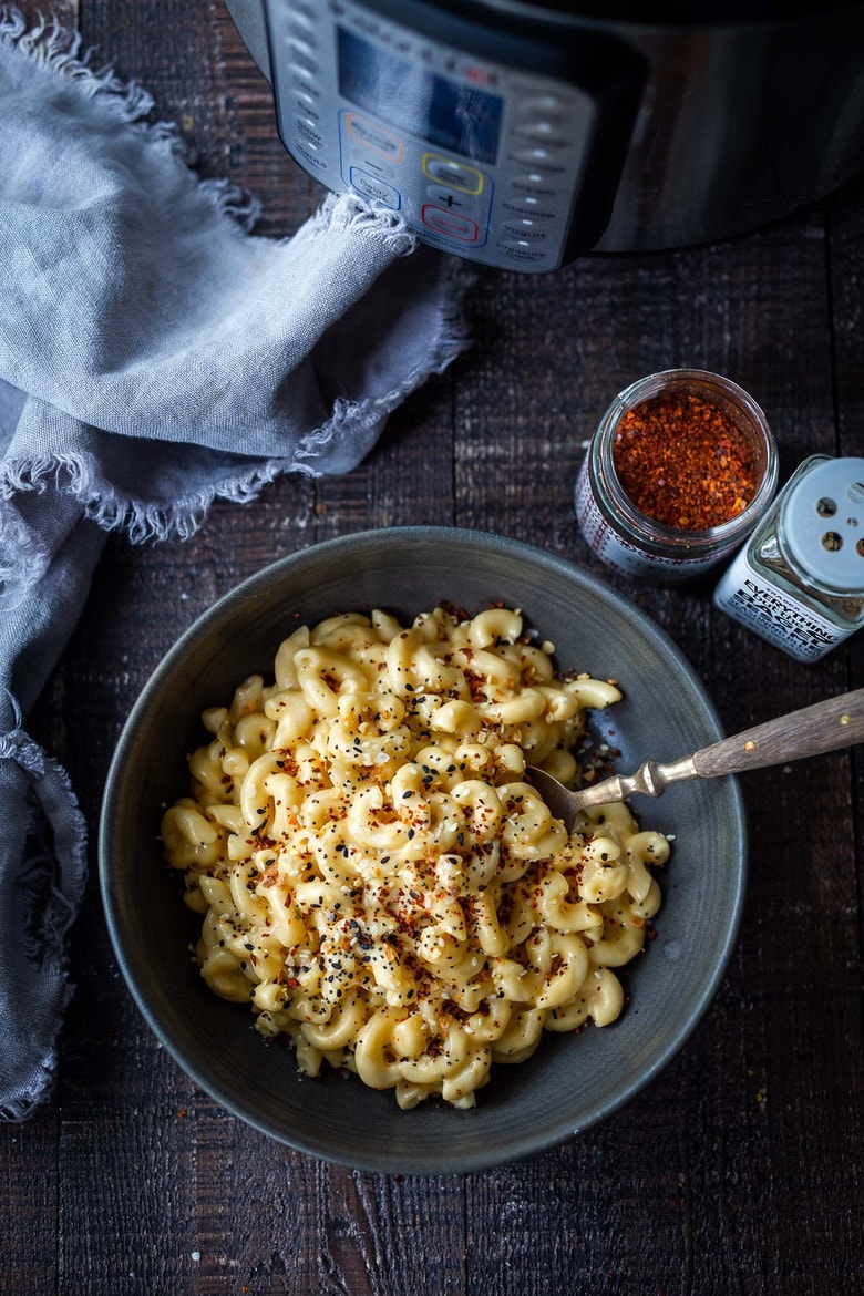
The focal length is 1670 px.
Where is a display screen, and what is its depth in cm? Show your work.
Pixel: (419, 99)
Edges: (339, 58), (497, 139)
Apparent size = sqrt((497 - 339)^2 + (139 - 58)^2) = 178 px
Real size: about 4.6 cm
Distance from the camera = focal length * real size / apparent size = 1670 * 4.6 / 178 = 43.2 cm
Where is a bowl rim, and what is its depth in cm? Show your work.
Pixel: (450, 1152)
Edges: (336, 541), (496, 1163)
Apparent size = sqrt((496 - 336)^2 + (1163 - 541)^2) = 642 px
Real size: about 19.0 cm
Distance from the camera = focal length * real size / apparent size = 1670 * 19.0 / 642 = 49.4 cm
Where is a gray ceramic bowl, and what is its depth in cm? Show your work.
Pixel: (639, 734)
Edges: (411, 527), (436, 1171)
Apparent size = sqrt((436 - 411)^2 + (1171 - 527)^2) = 644 px
Real size: about 19.9 cm
Distance from the camera = focal length * real size / apparent size = 1670 * 19.9 / 644 = 51.6 cm
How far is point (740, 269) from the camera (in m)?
0.571
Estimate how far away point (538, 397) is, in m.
0.568
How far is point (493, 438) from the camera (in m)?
0.567
